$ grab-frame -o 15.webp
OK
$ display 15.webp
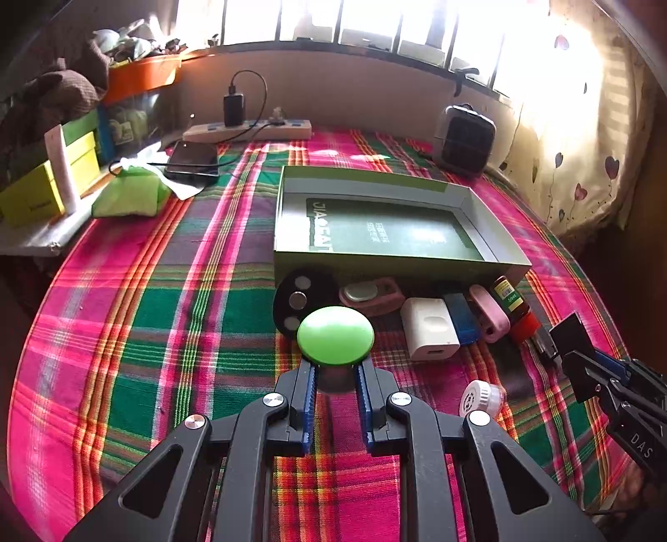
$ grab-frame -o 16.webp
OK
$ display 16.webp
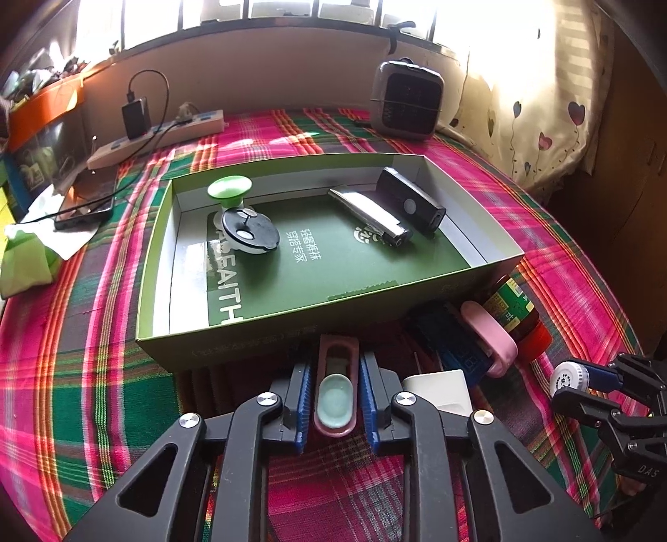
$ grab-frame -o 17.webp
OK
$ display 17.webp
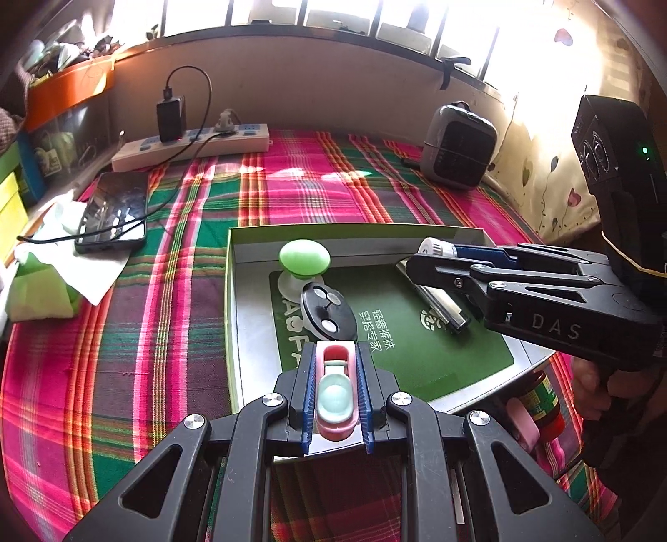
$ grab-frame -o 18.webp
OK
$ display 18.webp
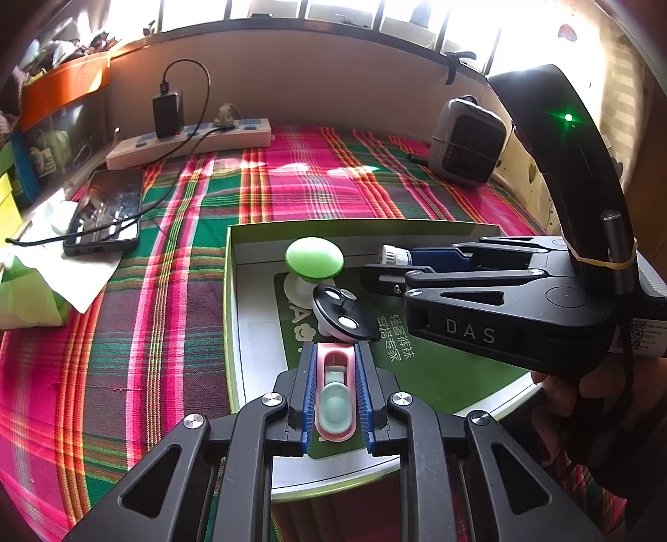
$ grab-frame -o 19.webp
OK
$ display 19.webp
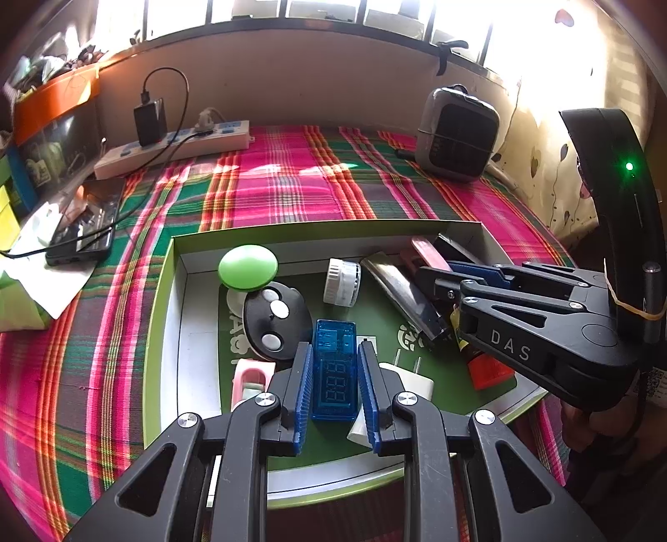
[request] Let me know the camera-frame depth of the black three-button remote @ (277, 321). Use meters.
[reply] 0.128 m
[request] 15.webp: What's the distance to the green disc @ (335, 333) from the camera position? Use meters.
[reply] 0.111 m
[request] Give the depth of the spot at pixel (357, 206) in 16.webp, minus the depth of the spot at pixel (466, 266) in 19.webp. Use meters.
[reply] 0.037 m
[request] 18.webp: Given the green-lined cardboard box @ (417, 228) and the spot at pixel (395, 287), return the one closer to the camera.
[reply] The spot at pixel (395, 287)
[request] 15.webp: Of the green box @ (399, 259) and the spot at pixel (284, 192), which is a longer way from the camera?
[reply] The spot at pixel (284, 192)
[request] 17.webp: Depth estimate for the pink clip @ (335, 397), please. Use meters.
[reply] 0.103 m
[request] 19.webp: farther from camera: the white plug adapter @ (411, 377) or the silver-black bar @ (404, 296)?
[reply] The silver-black bar
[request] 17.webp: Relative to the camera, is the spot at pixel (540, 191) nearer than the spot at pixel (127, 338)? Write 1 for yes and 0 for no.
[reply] 0
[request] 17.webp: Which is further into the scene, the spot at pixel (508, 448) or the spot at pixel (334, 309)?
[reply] The spot at pixel (334, 309)
